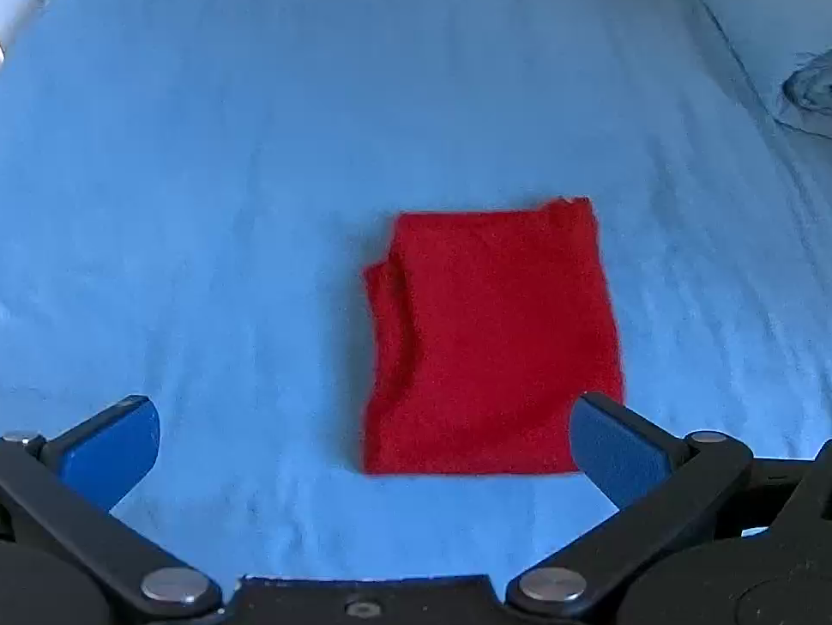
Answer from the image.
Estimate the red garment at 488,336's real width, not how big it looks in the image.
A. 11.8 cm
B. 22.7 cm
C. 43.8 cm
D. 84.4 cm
B. 22.7 cm
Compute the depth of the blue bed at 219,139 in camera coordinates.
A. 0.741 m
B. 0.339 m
A. 0.741 m
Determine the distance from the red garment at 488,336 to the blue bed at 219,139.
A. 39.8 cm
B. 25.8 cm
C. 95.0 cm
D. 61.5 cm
A. 39.8 cm
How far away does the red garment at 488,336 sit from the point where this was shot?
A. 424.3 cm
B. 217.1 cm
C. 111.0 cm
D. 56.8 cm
D. 56.8 cm
